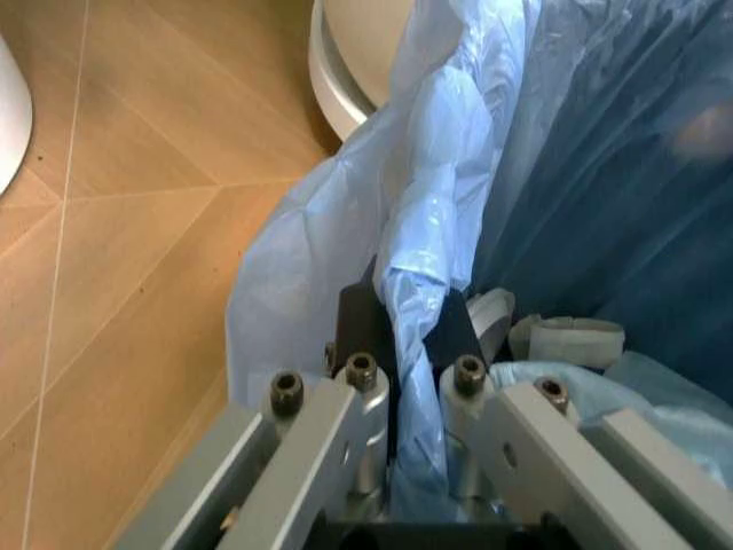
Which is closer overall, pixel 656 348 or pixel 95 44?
pixel 656 348

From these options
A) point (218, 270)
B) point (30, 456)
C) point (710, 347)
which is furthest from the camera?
point (218, 270)

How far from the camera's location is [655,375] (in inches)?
8.04

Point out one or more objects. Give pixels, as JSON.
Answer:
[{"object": "blue bag", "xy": [425, 228]}]

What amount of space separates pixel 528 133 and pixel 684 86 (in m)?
0.062

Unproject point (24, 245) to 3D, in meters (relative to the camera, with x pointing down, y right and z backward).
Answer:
(-0.028, -0.408, -0.446)

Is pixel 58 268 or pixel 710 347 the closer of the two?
pixel 710 347

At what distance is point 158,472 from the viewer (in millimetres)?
386

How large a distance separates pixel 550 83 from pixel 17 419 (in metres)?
0.518

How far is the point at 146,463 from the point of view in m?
0.388

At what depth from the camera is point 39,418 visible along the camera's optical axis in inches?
15.13

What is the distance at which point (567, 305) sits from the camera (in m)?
0.234

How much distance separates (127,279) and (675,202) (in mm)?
520

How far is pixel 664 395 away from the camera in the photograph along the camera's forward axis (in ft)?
0.641

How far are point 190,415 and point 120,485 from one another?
7.8 cm

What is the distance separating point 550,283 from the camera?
0.760ft

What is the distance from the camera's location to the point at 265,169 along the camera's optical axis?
553 mm

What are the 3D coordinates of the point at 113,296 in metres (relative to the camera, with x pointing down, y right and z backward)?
(0.017, -0.301, -0.445)
